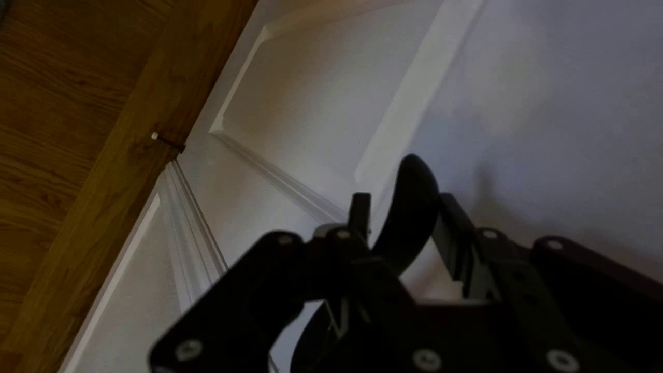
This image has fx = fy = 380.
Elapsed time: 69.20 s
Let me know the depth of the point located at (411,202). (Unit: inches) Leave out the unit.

6.5

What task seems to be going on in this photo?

A gripper seems to be working at a white panelled door or cabinet, perhaps to open or close it.

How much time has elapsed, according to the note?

The elapsed time is 69.20 s.

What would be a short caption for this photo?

Dark gripper before white panelling

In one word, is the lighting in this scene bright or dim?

Dim

